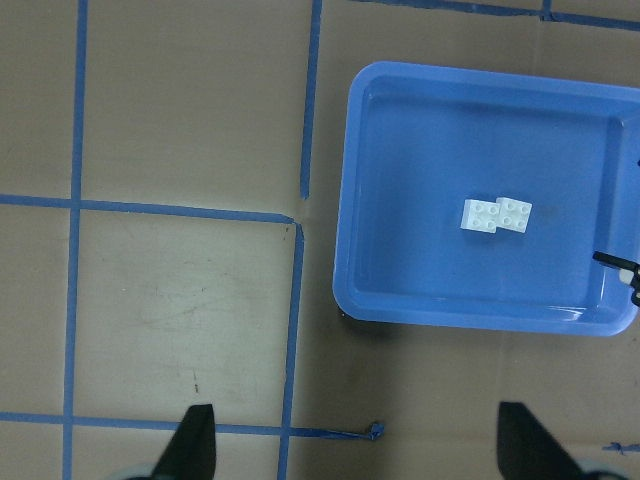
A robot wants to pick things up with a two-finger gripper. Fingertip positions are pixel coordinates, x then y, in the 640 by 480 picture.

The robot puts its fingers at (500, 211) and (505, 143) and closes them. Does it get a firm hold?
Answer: No

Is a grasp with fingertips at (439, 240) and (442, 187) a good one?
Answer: No

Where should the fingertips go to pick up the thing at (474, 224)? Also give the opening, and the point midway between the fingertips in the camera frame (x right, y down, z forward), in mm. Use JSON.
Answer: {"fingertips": [[492, 240], [493, 187]], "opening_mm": 58, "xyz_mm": [187, -30, 510]}

